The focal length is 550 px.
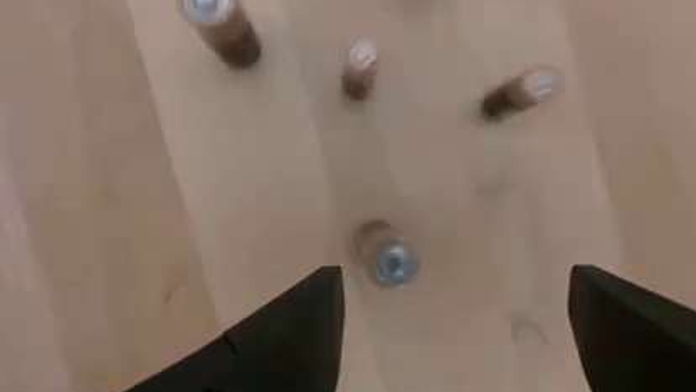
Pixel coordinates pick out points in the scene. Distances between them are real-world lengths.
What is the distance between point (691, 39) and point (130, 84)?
197mm

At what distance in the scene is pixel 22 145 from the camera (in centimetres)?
18.2

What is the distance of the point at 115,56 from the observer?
182 millimetres

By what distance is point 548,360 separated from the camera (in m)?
0.18

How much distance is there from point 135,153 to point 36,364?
73mm

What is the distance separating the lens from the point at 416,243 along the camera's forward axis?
0.604 ft

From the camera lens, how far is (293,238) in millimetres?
184

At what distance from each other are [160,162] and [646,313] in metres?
0.15

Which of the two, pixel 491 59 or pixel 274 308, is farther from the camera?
pixel 491 59

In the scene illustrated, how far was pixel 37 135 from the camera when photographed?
7.17 inches

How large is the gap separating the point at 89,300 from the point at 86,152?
47 mm

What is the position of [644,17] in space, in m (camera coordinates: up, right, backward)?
(0.065, 0.108, -0.186)

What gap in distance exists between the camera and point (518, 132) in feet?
0.61

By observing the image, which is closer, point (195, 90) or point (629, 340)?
point (629, 340)

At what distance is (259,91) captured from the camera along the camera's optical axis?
7.22 inches

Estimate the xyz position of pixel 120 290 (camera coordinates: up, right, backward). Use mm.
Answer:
(-30, -72, -182)

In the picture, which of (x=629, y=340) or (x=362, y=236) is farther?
(x=362, y=236)

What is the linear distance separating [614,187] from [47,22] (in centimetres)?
19.7

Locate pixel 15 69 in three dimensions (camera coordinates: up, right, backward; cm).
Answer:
(4.0, -10.3, -18.2)

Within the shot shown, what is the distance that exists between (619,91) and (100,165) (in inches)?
7.02

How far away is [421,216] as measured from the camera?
0.18m
